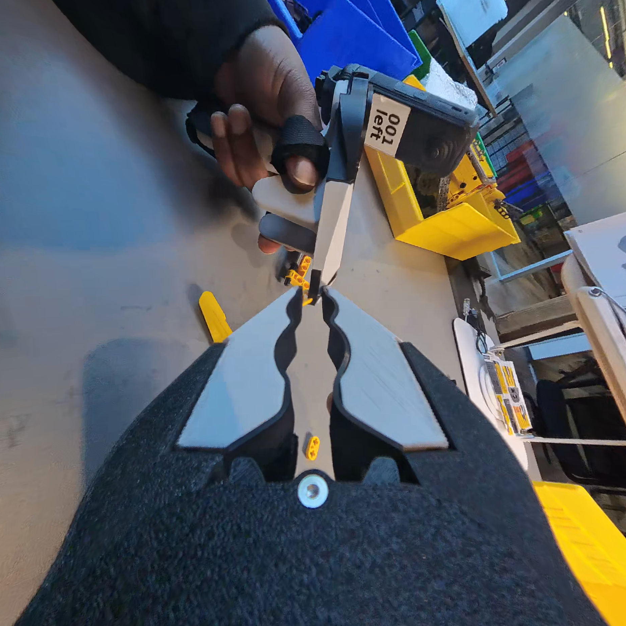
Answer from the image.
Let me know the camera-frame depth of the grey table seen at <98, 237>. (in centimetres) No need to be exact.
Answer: About 16 cm.
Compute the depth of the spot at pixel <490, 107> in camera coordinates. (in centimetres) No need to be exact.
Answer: About 272 cm.
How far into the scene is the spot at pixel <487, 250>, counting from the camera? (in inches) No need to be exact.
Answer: About 21 in.
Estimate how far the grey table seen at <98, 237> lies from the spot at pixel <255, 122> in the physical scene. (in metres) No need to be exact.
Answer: About 0.13 m.
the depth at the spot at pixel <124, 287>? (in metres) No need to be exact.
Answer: About 0.16 m.
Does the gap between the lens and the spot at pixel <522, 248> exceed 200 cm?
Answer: Yep.
